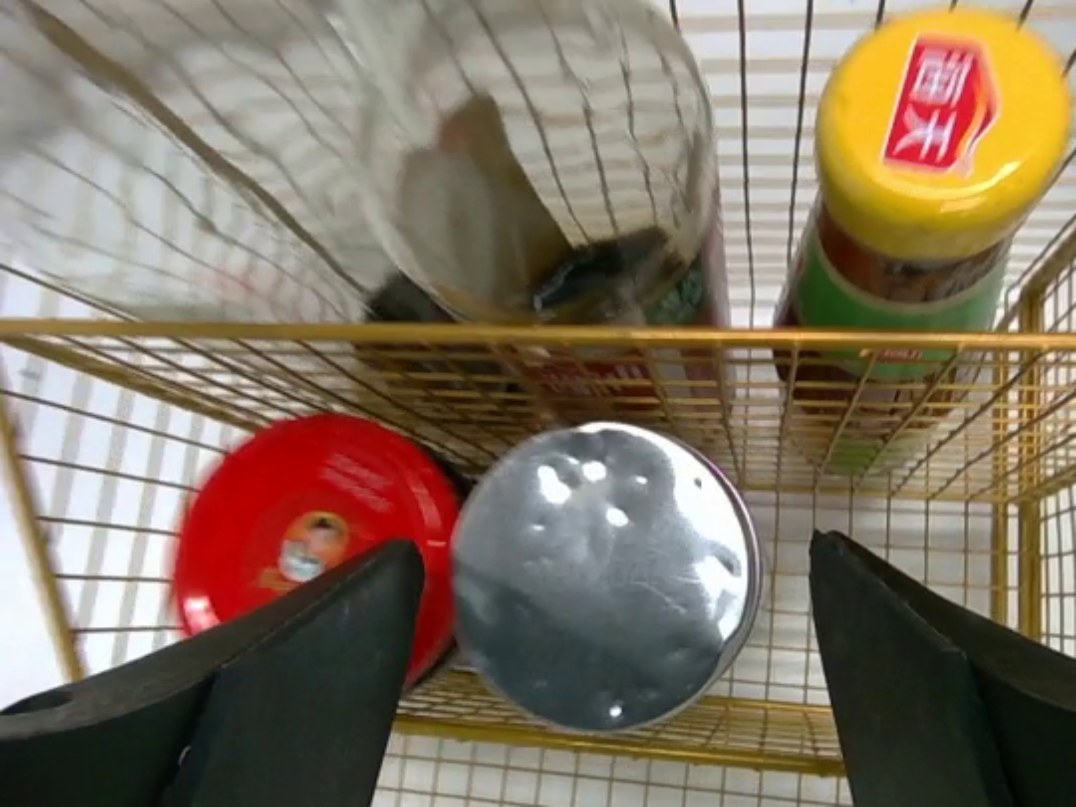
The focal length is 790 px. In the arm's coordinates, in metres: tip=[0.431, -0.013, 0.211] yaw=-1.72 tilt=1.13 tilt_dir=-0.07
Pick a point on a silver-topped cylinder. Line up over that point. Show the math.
Silver-topped cylinder: at (604, 574)
Going straight down, the gripper lands at: (614, 551)
Error right in the picture: about 0.000 m
Error up in the picture: about -0.005 m
Picture right, in the arm's axes = (cos(yaw), sin(yaw)) = (cos(-1.72), sin(-1.72)) = (-0.149, -0.989)
Picture up, in the arm's axes = (-sin(yaw), cos(yaw)) = (0.989, -0.149)
Move = error right * picture right + error up * picture up = 0.000 * (-0.149, -0.989) + (-0.005) * (0.989, -0.149) = (-0.005, 0.001) m
Goal = tip + move = (0.431, -0.013) + (-0.005, 0.001) = (0.426, -0.012) m
Distance to move = sqrt((-0.005)^2 + 0.001^2) = 0.005 m
Lined up to begin with (within 0.02 m)? 0.005 < 0.02, so yes
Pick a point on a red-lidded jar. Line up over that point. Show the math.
Red-lidded jar: at (309, 544)
Going straight down, the gripper lands at: (614, 551)
Error right in the picture: about -0.067 m
Error up in the picture: about 0.004 m
Picture right, in the arm's axes = (cos(yaw), sin(yaw)) = (cos(-1.72), sin(-1.72)) = (-0.149, -0.989)
Picture up, in the arm's axes = (-sin(yaw), cos(yaw)) = (0.989, -0.149)
Move = error right * picture right + error up * picture up = -0.067 * (-0.149, -0.989) + 0.004 * (0.989, -0.149) = (0.014, 0.066) m
Goal = tip + move = (0.431, -0.013) + (0.014, 0.066) = (0.445, 0.053) m
Distance to move = sqrt(0.014^2 + 0.066^2) = 0.067 m
Lined up to begin with (within 0.02 m)? 0.067 >= 0.02, so no
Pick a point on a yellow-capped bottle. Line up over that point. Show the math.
Yellow-capped bottle: at (937, 126)
Going straight down, the gripper lands at: (614, 551)
Error right in the picture: about 0.055 m
Error up in the picture: about 0.048 m
Picture right, in the arm's axes = (cos(yaw), sin(yaw)) = (cos(-1.72), sin(-1.72)) = (-0.149, -0.989)
Picture up, in the arm's axes = (-sin(yaw), cos(yaw)) = (0.989, -0.149)
Move = error right * picture right + error up * picture up = 0.055 * (-0.149, -0.989) + 0.048 * (0.989, -0.149) = (0.039, -0.062) m
Goal = tip + move = (0.431, -0.013) + (0.039, -0.062) = (0.470, -0.075) m
Distance to move = sqrt(0.039^2 + (-0.062)^2) = 0.073 m
Lined up to begin with (within 0.02 m)? 0.073 >= 0.02, so no
